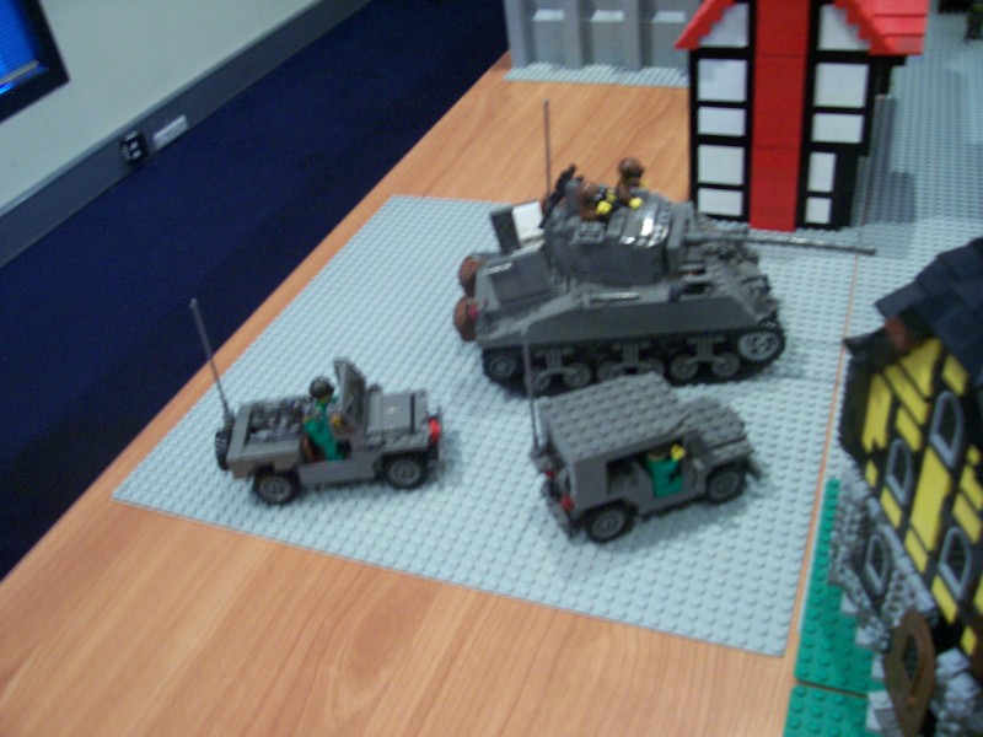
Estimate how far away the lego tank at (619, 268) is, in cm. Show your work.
Edges: (453, 312), (778, 310)
True size ~ 20.1 cm
Apparent size = sqrt((778 - 453)**2 + (312 - 310)**2) = 325 px
Focal length ~ 960 px
Distance = focal length * true size / apparent size = 960 * 20.1 / 325 = 59.4 cm
